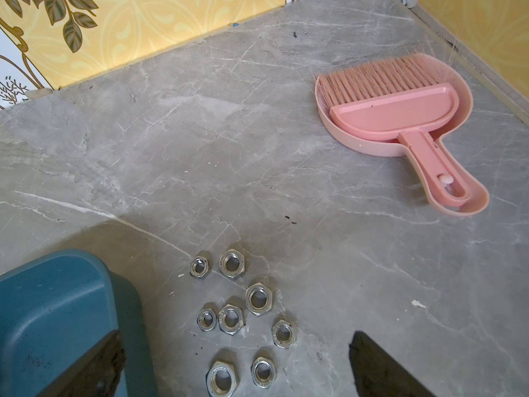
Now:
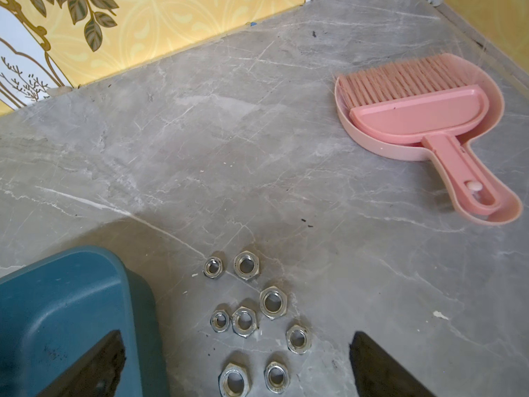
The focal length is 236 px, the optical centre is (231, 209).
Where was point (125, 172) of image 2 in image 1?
[108, 175]
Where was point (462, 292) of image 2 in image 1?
[438, 281]
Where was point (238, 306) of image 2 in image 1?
[224, 304]
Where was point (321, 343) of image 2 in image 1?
[306, 336]
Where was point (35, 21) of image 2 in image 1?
[10, 21]
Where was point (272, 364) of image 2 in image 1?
[259, 360]
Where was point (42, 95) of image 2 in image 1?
[20, 98]
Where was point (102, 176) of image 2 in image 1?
[84, 179]
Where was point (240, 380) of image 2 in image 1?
[227, 377]
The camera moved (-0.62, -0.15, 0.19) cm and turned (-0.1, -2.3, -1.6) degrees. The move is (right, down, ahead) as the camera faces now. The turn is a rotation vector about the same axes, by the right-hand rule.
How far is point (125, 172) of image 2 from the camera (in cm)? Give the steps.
In image 1: (108, 175)
Lens distortion: small
Corrected for the turn = (108, 175) rotated by (0.1, 2.3, 1.6) degrees = (121, 172)
Parallax in x = 121 − 125 = -4 px, too small to triangulate
Estimated depth ≈ 30.7 cm
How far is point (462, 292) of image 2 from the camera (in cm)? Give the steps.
In image 1: (438, 281)
Lens distortion: small
Corrected for the turn = (438, 281) rotated by (0.1, 2.3, 1.6) degrees = (453, 289)
Parallax in x = 453 − 462 = -9 px, too small to triangulate
Estimated depth ≈ 19.3 cm
